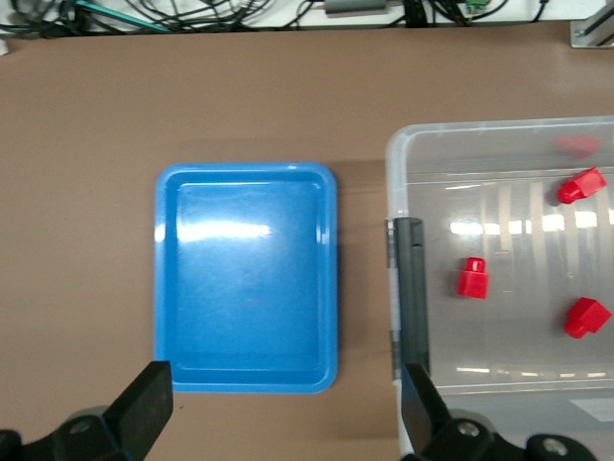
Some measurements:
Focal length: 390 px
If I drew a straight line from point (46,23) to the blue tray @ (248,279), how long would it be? 0.507 meters
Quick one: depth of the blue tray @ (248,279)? 0.593 meters
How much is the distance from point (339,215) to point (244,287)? 0.180 meters
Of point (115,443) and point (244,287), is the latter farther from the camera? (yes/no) Yes
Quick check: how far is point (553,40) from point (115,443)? 0.743 meters
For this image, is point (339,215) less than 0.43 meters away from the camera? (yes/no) No
